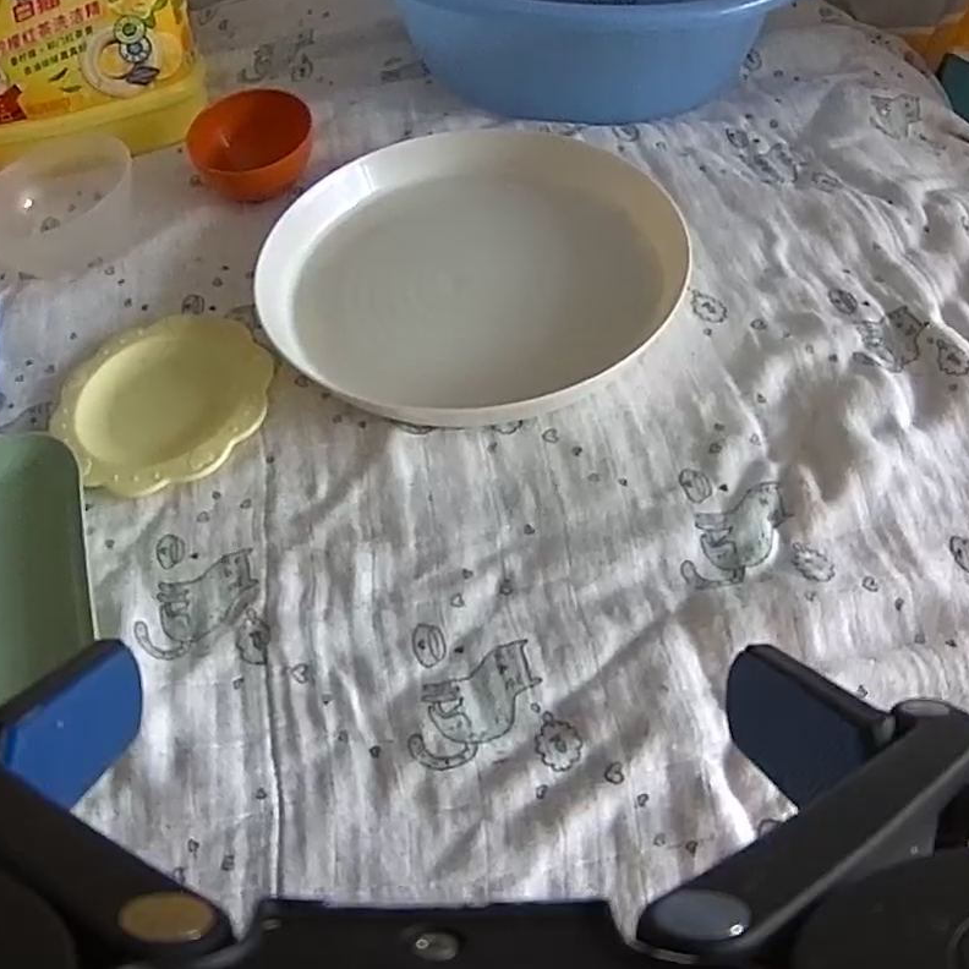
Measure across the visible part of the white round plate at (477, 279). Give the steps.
Physical size ≈ 19.1 cm
Edge pixels: (253, 299), (693, 255)
Size in the image = √((693 − 253)² + (299 − 255)²) = 442 px
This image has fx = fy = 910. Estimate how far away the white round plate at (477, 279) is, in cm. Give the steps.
Depth = focal length × physical size / size in the image = 910 × 19.1 / 442 = 39.3 cm
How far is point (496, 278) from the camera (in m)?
0.40
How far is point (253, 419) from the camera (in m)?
0.36
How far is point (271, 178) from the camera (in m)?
0.43
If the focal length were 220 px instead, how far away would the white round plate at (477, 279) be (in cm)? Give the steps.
Depth = focal length × physical size / size in the image = 220 × 19.1 / 442 = 9.5 cm
